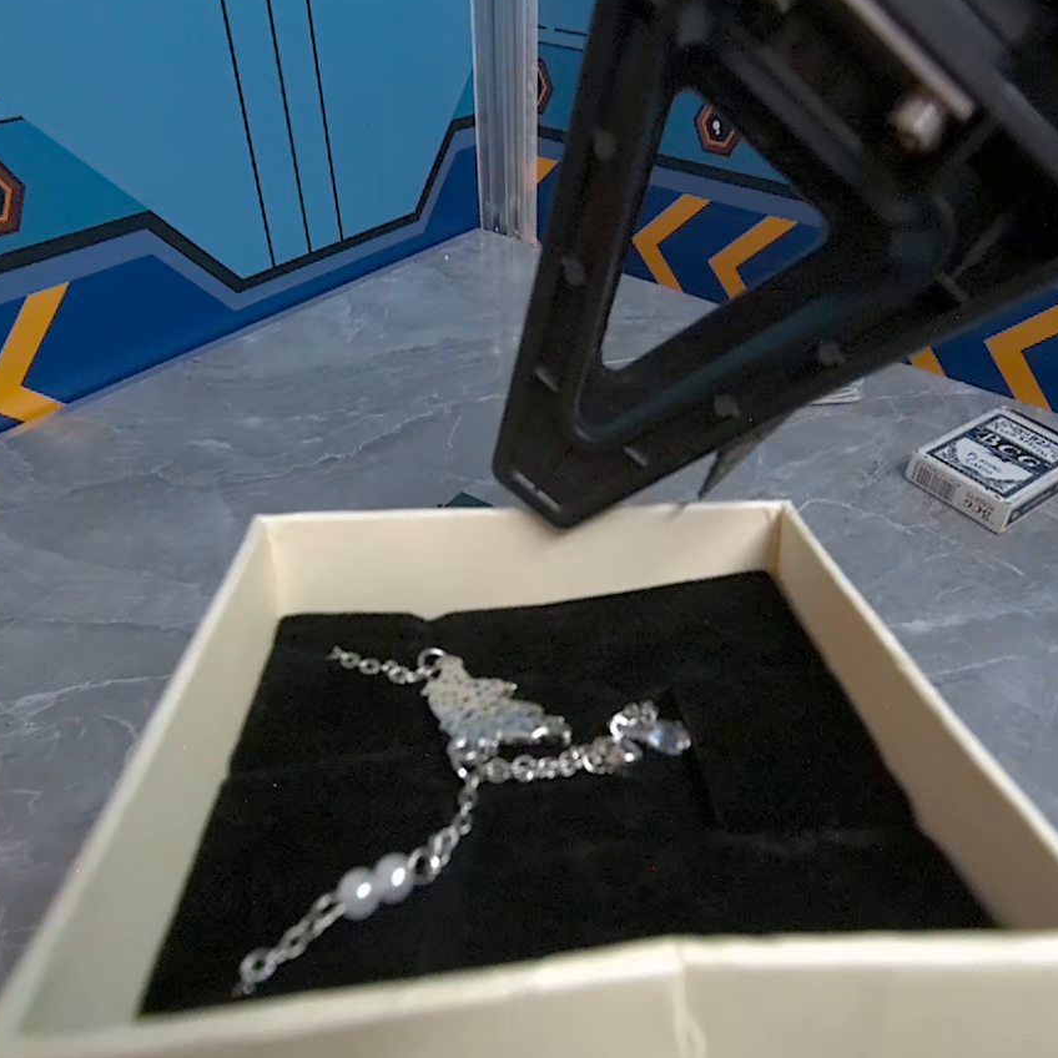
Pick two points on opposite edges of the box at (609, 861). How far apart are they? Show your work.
Actual size ≈ 8.0 cm
Opposite edges: (26, 950), (1025, 799)
Apparent size = √((1025 - 26)² + (950 - 799)²) = 1010 px
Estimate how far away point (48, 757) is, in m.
0.337
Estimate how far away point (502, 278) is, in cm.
71.1
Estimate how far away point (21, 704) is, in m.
0.358
